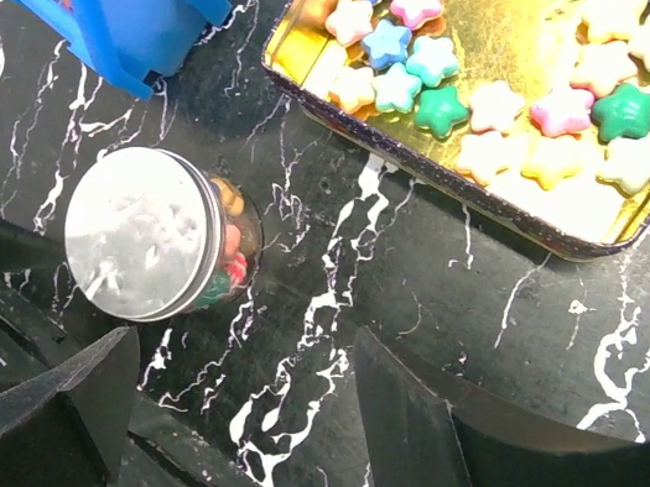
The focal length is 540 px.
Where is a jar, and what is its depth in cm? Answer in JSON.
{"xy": [161, 219], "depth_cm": 24.8}
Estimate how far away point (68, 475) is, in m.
0.094
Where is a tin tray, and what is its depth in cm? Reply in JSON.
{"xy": [508, 21], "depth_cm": 25.0}
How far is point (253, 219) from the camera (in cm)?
29.2
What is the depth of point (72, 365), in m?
0.116
